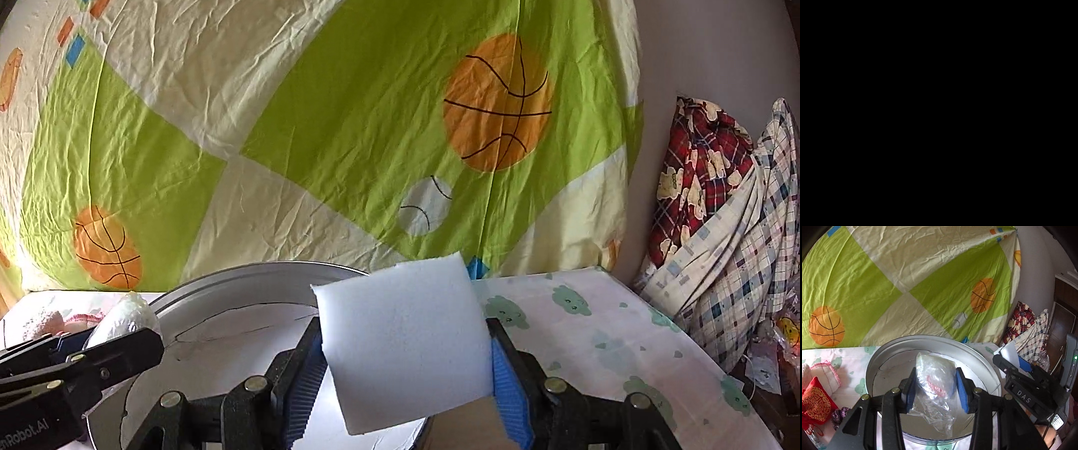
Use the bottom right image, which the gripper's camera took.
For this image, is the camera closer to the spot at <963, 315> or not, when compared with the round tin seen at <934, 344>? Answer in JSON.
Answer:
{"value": false}
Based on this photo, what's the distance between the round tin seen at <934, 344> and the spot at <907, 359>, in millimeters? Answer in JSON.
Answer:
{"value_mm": 94}
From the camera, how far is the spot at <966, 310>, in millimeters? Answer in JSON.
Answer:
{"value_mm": 370}
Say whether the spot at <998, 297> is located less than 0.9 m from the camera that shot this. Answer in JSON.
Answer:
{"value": true}
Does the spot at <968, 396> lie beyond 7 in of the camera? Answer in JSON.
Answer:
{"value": false}
